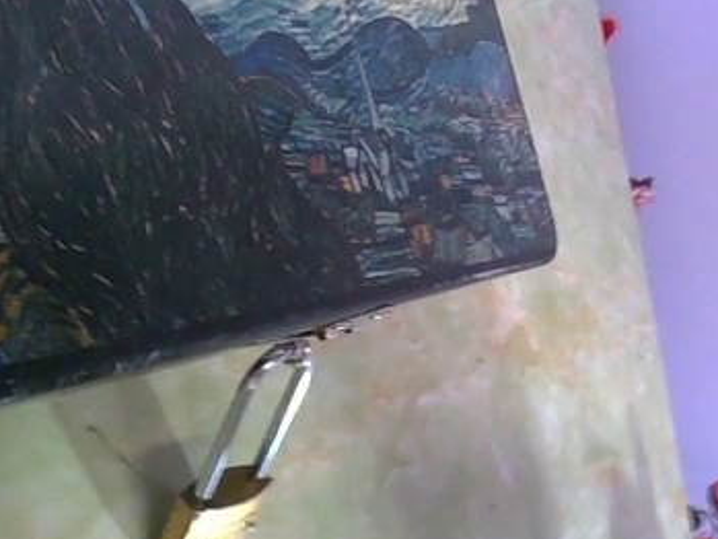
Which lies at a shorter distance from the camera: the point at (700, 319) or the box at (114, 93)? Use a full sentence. Comparing the point at (700, 319) and the box at (114, 93), the smaller distance from the camera belongs to the box at (114, 93).
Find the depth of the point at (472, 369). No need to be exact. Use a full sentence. The point at (472, 369) has a depth from the camera of 392 mm.
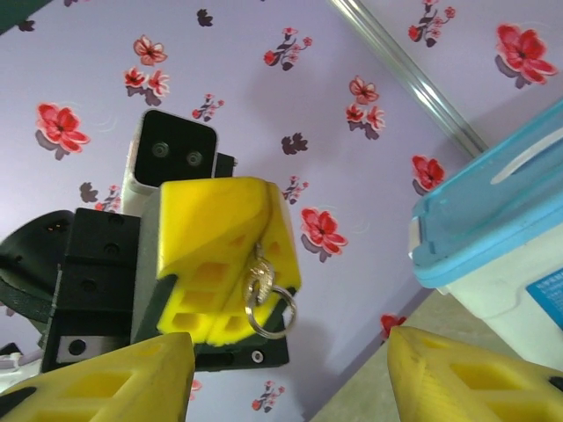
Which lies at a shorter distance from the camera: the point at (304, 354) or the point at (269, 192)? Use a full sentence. Comparing the point at (304, 354) and the point at (269, 192), the smaller distance from the camera belongs to the point at (269, 192).
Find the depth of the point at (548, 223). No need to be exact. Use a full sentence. The point at (548, 223) has a depth from the camera of 261 mm.
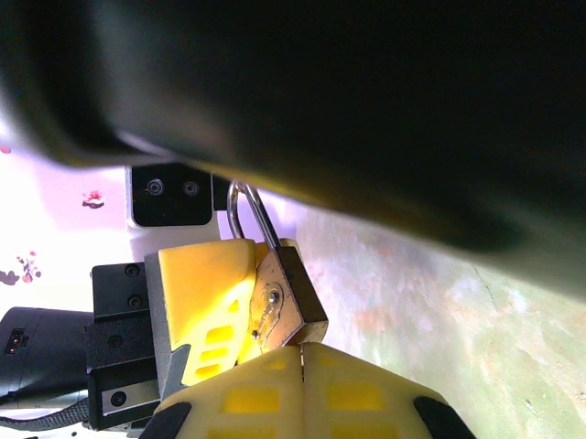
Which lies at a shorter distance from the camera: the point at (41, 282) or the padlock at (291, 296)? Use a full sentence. Comparing the point at (41, 282) and the padlock at (291, 296), the smaller distance from the camera belongs to the padlock at (291, 296).
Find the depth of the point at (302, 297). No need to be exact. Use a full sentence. The point at (302, 297) has a depth from the camera of 94 mm.
